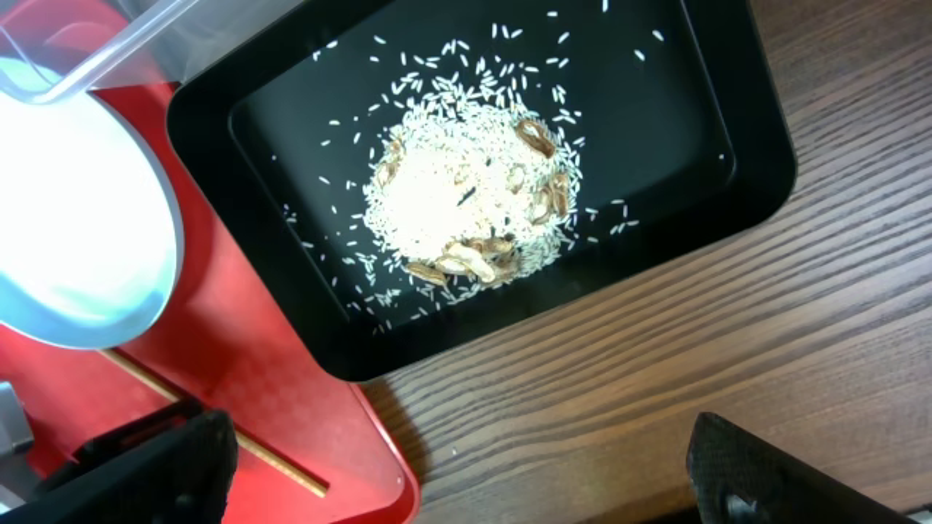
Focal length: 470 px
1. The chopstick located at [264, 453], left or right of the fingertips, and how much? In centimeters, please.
15.2 centimeters to the left or so.
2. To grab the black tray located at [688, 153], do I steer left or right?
Easy: right.
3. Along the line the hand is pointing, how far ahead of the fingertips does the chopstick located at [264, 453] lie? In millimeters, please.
Something like 192 millimeters.
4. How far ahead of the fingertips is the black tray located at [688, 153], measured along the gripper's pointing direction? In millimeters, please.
Around 182 millimeters to go.
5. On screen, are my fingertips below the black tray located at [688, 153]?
Yes.
